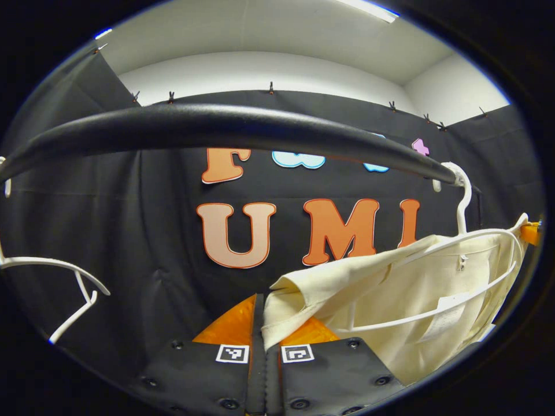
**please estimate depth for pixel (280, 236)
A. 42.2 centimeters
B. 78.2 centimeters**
B.

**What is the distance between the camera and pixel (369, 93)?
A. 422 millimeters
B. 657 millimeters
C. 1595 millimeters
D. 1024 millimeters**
D.

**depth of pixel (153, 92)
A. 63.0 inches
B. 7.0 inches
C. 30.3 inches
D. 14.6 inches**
C.

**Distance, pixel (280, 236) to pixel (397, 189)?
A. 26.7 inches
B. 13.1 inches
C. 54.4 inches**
A.

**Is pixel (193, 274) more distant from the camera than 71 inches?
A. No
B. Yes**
A.

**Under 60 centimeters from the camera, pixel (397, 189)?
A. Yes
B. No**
B.

